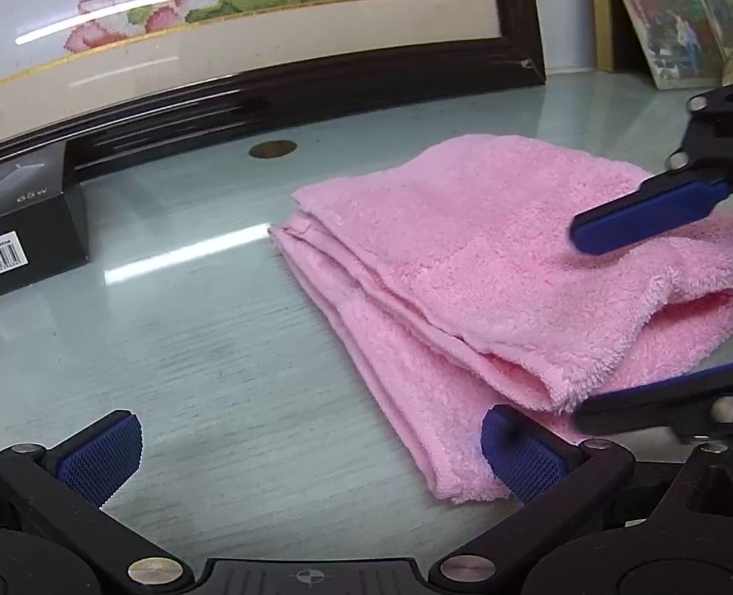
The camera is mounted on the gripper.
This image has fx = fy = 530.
**Question:** Could you check if the pink towel at pixel 478,263 is closer to the camera than 17 inches? Return a boolean.
**Answer:** true

**Question:** Tell me the distance between the camera and pixel 537,240.
**Answer:** 8.1 inches

**Question:** If you measured from the camera, how much farther would pixel 76,40 be than pixel 170,413?
**Answer:** 5.3 inches

**Question:** Identify whichever of pixel 653,407 and pixel 540,91 lies farther from the camera.
**Answer:** pixel 540,91

